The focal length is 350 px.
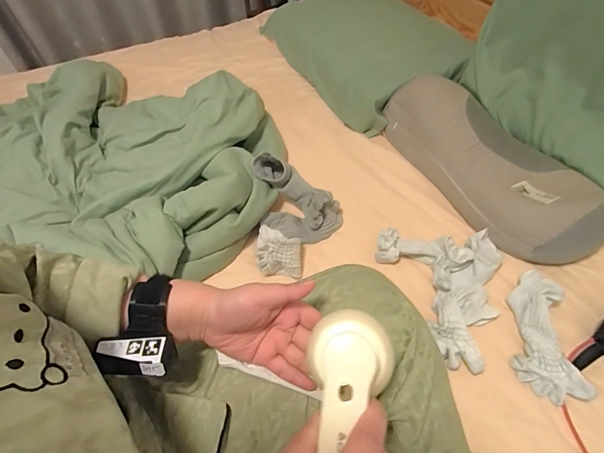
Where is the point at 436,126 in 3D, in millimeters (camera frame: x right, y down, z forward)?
(274, -205, 711)

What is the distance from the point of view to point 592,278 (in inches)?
22.89

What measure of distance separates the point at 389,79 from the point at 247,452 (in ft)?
2.564

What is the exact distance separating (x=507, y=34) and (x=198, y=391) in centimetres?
84.7

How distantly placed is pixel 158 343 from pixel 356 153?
638 mm

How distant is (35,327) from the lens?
23.4 cm

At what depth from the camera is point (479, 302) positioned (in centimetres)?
54.4

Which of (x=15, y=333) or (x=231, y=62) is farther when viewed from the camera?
(x=231, y=62)

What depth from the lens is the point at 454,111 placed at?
67.8 centimetres

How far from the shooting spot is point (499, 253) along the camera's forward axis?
1.972 ft

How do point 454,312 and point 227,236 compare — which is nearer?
point 454,312

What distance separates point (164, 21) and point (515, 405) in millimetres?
1778

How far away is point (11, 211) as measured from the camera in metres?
0.663

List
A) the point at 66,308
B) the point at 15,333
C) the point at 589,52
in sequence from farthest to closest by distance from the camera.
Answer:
1. the point at 589,52
2. the point at 66,308
3. the point at 15,333

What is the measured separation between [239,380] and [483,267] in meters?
0.427

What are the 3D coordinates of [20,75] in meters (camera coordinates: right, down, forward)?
(-0.925, -0.498, 1.109)

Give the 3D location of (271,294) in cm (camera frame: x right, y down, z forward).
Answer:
(-3.0, 6.4, 33.3)

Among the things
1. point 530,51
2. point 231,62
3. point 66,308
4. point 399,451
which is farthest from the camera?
point 231,62

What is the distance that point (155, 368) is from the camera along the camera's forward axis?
30.5 cm

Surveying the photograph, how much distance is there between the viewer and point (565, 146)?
2.094 feet

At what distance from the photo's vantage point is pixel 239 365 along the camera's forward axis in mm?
365

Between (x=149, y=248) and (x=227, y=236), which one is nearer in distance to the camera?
(x=149, y=248)

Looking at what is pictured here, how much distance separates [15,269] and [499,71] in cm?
87.8
